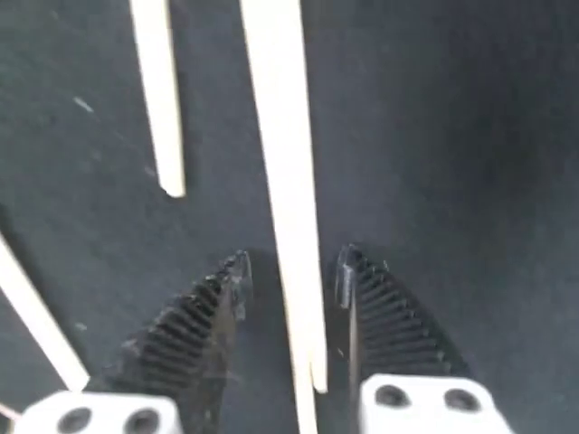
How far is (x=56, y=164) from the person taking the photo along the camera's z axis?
0.112 m

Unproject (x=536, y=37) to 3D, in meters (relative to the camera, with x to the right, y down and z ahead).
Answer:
(0.072, -0.050, 0.118)

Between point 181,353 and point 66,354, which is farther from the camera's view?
point 66,354

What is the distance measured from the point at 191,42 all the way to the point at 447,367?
97 millimetres

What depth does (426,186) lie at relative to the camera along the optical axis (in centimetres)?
12.9

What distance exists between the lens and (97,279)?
125mm

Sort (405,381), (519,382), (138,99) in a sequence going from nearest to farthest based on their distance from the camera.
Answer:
1. (405,381)
2. (138,99)
3. (519,382)

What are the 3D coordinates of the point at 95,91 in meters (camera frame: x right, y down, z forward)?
(-0.049, -0.031, 0.107)

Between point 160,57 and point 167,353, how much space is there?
73 millimetres

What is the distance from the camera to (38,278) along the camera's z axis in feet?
0.403

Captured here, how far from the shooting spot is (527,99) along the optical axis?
0.406ft

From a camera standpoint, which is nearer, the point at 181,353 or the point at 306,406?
the point at 181,353

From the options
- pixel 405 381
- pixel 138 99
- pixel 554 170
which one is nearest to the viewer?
pixel 405 381

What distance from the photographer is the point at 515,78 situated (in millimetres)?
121

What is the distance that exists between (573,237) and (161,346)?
13.9 centimetres

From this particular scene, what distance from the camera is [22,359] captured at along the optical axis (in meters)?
0.132

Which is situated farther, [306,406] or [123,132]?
[306,406]

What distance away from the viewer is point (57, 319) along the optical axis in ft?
0.422

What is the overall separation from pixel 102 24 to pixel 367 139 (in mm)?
76

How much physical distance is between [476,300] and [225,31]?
0.122m

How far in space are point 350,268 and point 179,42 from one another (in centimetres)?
7.5

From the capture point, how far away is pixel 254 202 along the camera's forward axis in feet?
0.403

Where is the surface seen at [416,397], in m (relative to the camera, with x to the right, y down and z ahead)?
(0.024, 0.034, 0.075)
